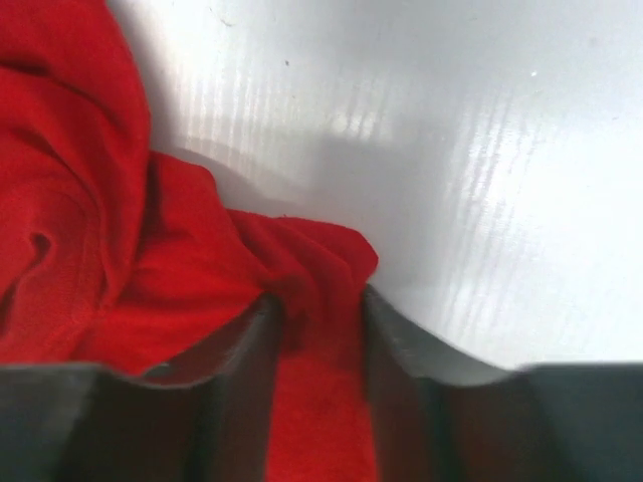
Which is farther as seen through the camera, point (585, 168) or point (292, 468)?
point (292, 468)

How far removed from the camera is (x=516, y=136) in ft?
0.432

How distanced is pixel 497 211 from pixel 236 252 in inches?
3.73

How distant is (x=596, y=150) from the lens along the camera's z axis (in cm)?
12.7

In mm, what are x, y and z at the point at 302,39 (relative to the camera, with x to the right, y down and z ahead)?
(-7, -72, 137)

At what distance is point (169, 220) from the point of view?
14.7 cm

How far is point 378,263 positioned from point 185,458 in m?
0.105

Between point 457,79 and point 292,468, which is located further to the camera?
point 292,468

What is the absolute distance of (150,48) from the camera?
0.483ft

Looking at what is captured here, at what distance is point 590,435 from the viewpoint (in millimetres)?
30

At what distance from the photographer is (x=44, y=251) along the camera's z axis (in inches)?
5.75

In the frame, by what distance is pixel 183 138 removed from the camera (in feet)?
0.509

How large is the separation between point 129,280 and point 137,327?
19 millimetres

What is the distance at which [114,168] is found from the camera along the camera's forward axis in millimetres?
142

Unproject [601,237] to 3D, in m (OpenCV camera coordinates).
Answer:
(0.096, -0.003, 0.134)

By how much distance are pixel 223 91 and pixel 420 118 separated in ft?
0.241

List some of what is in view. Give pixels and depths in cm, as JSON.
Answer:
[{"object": "red t-shirt", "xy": [91, 252], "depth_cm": 14.6}]
